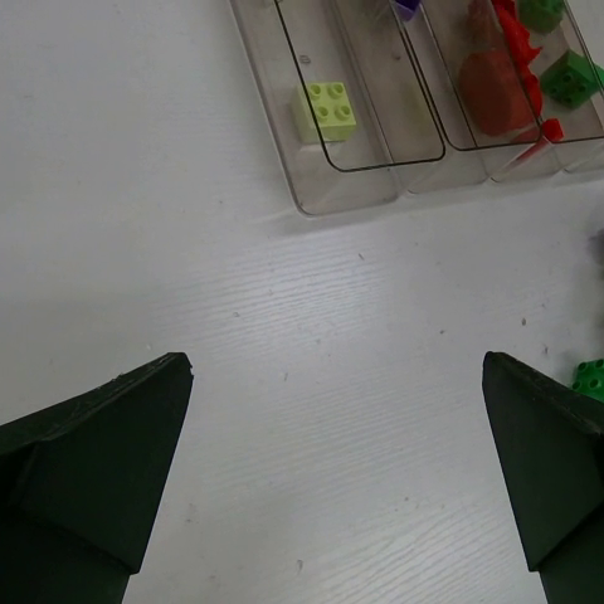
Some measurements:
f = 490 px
[request] Taking x as the pixel column, increasing rightward, which object would argmin over x return: the yellow-green lego at pixel (327, 95) or the green lego at pixel (570, 81)?
[reply] the yellow-green lego
[request] If I tell a helper to swap the yellow-green lego at pixel (327, 95) with the green lego at pixel (570, 81), in which direction would they carry the green lego at pixel (570, 81) across the image, right or left?
[reply] left
